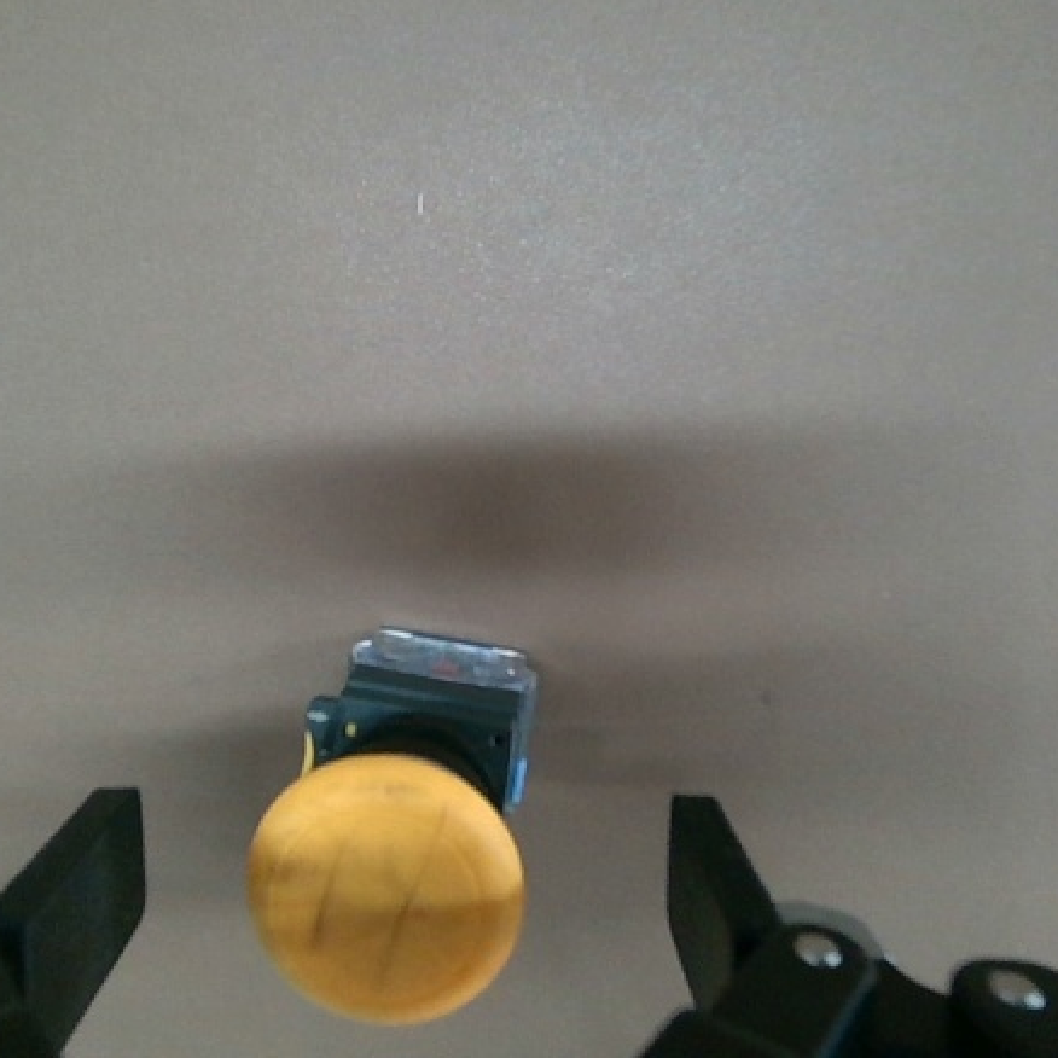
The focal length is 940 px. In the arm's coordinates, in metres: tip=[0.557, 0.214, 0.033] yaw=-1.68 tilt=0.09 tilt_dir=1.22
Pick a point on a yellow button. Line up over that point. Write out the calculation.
Yellow button: pixel (382, 875)
Going straight down, the gripper lands at: (415, 822)
Offset right in the picture ~ 0.001 m
Offset up in the picture ~ 0.010 m (as if seen from straight overhead; perspective puts the point's pixel below the landing spot)
Picture right, in the arm's axes = (cos(yaw), sin(yaw)) = (cos(-1.68), sin(-1.68)) = (-0.109, -0.994)
Picture up, in the arm's axes = (-sin(yaw), cos(yaw)) = (0.994, -0.109)
Move = offset right * picture right + offset up * picture up = 0.001 * (-0.109, -0.994) + 0.010 * (0.994, -0.109) = (0.010, -0.002) m
Goal = tip + move = (0.557, 0.214) + (0.010, -0.002) = (0.567, 0.212) m
Distance to move = sqrt(0.010**2 + (-0.002)**2) = 0.010 m
Already lined up (within 0.02 m)? 0.010 < 0.02, so yes
